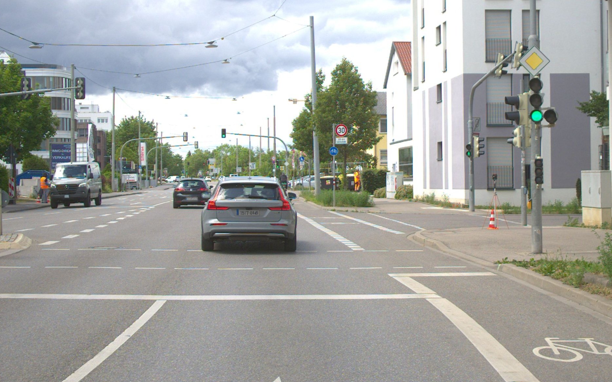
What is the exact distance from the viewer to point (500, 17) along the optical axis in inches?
1986

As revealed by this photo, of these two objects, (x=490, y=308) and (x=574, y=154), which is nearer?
(x=490, y=308)

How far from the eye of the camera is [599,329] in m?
11.2

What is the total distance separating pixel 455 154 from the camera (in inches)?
2141

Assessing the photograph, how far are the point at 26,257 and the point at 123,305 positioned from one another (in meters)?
7.82

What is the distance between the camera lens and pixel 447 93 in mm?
56022

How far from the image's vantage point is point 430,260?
20612 millimetres

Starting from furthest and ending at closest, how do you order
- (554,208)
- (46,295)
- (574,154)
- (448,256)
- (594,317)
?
(574,154) > (554,208) > (448,256) > (46,295) > (594,317)

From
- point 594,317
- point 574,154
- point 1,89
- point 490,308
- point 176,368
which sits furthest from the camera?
point 1,89

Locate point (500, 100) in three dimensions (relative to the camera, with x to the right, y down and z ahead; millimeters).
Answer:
(8779, -4072, 50486)

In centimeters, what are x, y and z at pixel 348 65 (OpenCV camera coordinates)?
(218, -639, 5743)

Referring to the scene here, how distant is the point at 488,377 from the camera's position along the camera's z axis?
8.63 metres

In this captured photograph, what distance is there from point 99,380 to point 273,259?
12.5 m

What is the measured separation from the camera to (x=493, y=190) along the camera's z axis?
165 ft

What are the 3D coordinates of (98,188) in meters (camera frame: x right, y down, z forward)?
(-11.03, -0.14, 59.58)

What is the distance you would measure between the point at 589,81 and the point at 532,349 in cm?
4246

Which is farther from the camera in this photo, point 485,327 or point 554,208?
point 554,208

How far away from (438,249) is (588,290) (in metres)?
10.1

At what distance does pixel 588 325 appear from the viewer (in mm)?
11574

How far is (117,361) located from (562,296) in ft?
22.7

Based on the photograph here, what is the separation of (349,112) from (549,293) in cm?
4209

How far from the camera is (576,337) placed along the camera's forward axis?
10685mm

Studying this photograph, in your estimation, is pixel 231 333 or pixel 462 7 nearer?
pixel 231 333
